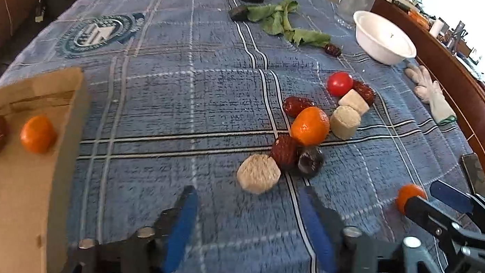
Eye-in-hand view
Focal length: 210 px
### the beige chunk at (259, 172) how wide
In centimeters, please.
2.9 cm.

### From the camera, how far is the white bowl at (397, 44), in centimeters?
35.0 cm.

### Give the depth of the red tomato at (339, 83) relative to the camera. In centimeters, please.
22.4 cm.

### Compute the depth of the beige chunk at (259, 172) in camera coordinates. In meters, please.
0.144 m.

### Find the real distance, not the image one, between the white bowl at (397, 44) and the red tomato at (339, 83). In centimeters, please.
28.7 cm.

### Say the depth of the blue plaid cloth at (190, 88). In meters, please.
0.194 m.

